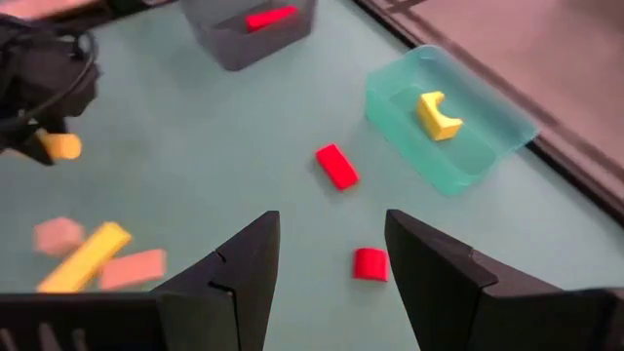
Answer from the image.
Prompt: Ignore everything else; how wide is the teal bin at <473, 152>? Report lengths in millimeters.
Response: Something like 193 millimeters.

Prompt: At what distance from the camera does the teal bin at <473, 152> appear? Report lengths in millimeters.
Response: The camera is 429 millimeters from the teal bin at <473, 152>.

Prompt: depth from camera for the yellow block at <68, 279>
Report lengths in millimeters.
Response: I'd estimate 323 millimeters.

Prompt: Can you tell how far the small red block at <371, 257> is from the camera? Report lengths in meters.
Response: The camera is 0.340 meters from the small red block at <371, 257>.

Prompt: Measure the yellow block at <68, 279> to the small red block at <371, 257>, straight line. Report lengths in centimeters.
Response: It comes to 31.7 centimeters.

